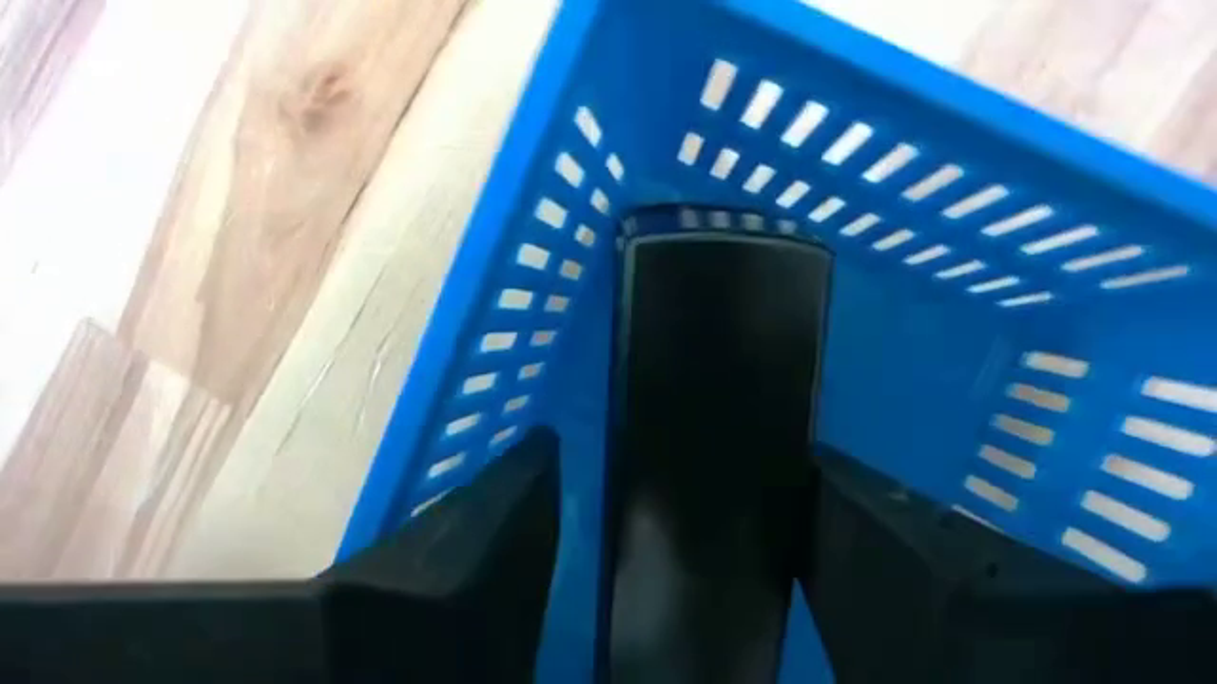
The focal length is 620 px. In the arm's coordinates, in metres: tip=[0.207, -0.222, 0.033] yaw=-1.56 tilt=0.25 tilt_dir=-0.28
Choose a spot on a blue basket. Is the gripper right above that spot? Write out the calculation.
Blue basket: pixel (1020, 361)
Spot straight below the gripper: (670, 454)
Error right in the image ≈ 0.081 m
Error up in the image ≈ 0.013 m
Image right, in the arm's axes = (cos(yaw), sin(yaw)) = (cos(-1.56), sin(-1.56)) = (0.011, -1.000)
Image up, in the arm's axes = (-sin(yaw), cos(yaw)) = (1.000, 0.011)
Move = error right * image right + error up * image up = 0.081 * (0.011, -1.000) + 0.013 * (1.000, 0.011) = (0.014, -0.081) m
Goal = tip + move = (0.207, -0.222) + (0.014, -0.081) = (0.221, -0.303) m
Length of the move = sqrt(0.014^2 + (-0.081)^2) = 0.082 m
Lined up (within 0.02 m)? 0.082 >= 0.02, so no
